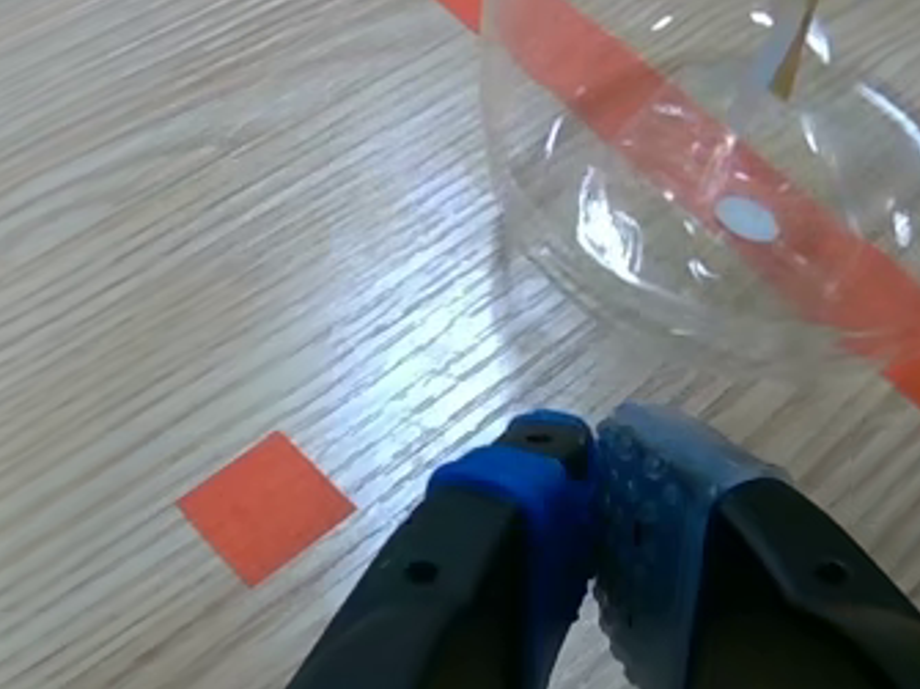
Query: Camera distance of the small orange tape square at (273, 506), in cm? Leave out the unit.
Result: 16.5
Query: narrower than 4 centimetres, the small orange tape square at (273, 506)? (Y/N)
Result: Y
